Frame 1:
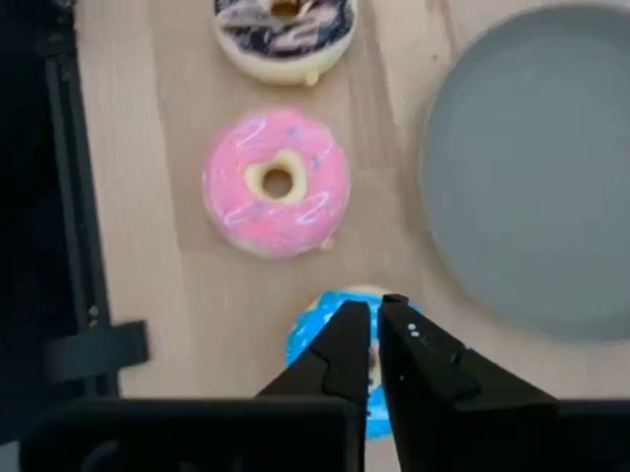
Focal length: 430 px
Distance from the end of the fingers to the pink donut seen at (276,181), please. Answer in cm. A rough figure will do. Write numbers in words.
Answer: fifteen centimetres
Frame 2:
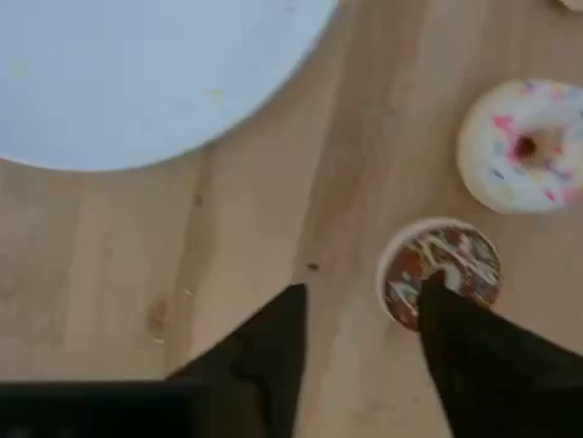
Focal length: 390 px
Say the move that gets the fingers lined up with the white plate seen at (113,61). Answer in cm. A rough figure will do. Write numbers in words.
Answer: left by nine centimetres, up by six centimetres
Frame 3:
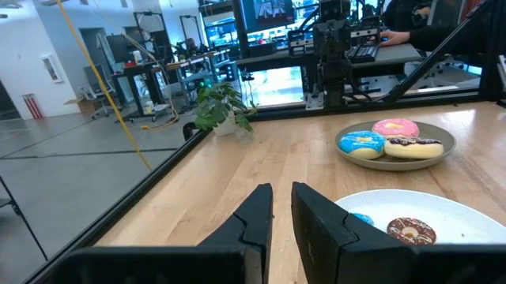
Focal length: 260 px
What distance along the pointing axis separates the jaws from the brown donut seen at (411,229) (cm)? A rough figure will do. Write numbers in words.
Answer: thirteen centimetres
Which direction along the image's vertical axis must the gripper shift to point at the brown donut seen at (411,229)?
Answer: down
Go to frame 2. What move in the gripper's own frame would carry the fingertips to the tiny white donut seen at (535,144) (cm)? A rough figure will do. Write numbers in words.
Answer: right by seven centimetres, up by three centimetres, forward by five centimetres
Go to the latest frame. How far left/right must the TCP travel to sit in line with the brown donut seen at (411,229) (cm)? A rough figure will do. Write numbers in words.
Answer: right by sixteen centimetres
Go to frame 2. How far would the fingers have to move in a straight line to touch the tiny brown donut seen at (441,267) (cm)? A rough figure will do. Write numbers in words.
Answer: five centimetres
